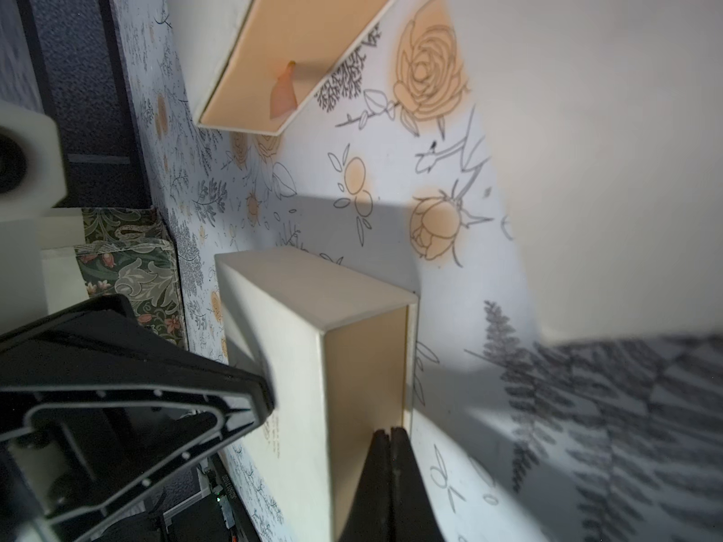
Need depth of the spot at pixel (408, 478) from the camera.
7.2 centimeters
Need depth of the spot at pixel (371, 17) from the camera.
9.0 centimeters
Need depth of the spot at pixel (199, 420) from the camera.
11.3 centimeters
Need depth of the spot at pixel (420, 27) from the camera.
7.9 centimeters
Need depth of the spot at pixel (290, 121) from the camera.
13.8 centimeters
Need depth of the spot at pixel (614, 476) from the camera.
5.9 centimeters
